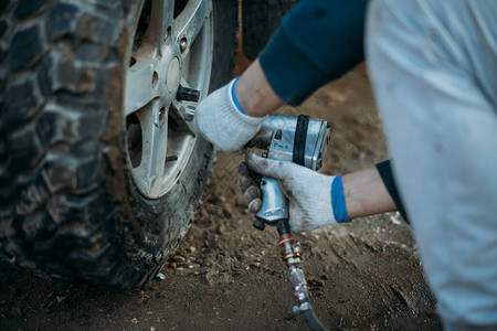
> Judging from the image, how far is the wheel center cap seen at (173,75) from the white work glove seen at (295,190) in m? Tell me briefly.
Just about 0.29 m.
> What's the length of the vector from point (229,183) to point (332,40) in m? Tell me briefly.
Somewhere around 0.69 m.
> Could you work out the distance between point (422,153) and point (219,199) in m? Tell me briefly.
0.71 m or so.
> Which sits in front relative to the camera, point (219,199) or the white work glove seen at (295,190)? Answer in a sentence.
Pretty sure it's the white work glove seen at (295,190).
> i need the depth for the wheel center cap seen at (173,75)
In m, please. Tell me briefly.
Roughly 1.27 m.
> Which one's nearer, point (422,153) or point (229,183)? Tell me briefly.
Point (422,153).
